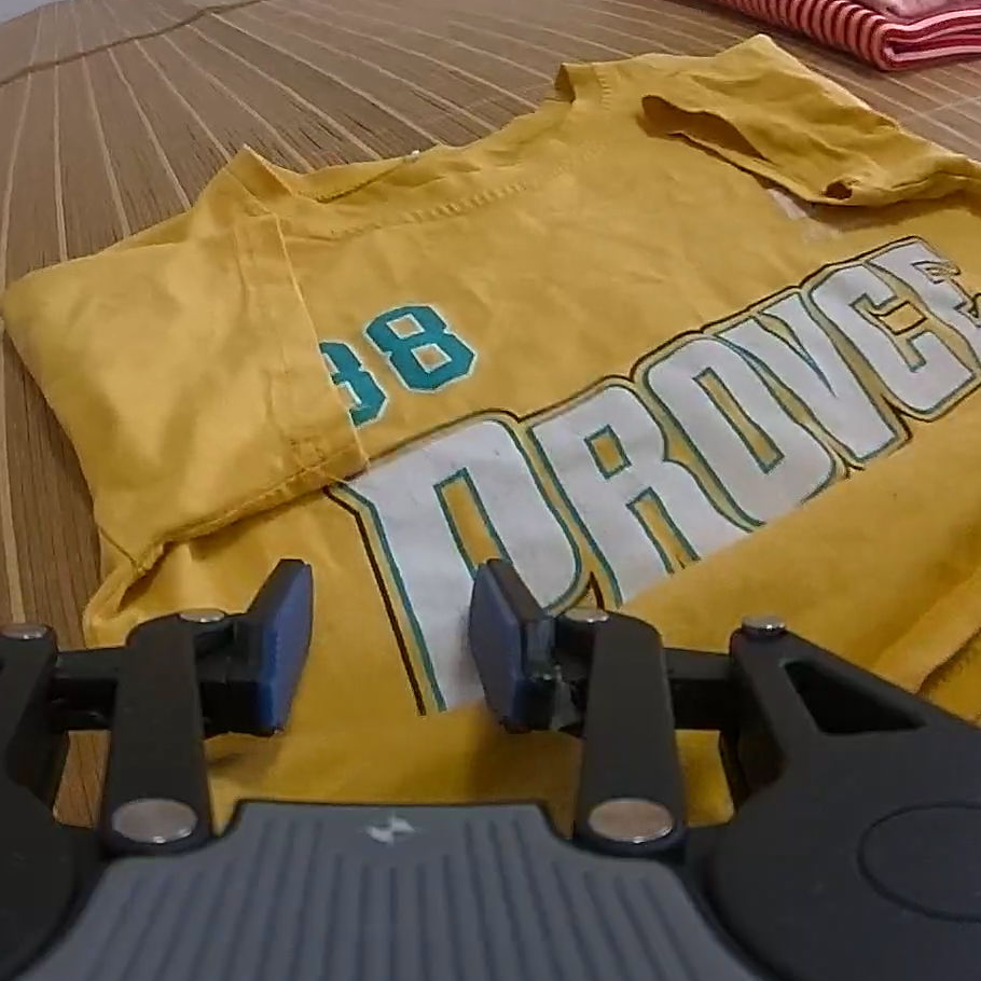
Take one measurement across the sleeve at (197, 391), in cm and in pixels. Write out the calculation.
Physical span ≈ 7.4 cm
Endpoints: (69, 436), (318, 349)
Span in the image = sqrt((318 - 69)^2 + (436 - 349)^2) = 264 px
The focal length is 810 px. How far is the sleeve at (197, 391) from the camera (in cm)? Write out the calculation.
Distance = focal length * physical span / span in the image = 810 * 7.4 / 264 = 22.7 cm
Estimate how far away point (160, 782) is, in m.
0.066
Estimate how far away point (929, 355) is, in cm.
19.1
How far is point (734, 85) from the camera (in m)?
0.313
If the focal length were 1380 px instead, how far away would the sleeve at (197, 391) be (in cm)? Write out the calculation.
Distance = focal length * physical span / span in the image = 1380 * 7.4 / 264 = 38.7 cm
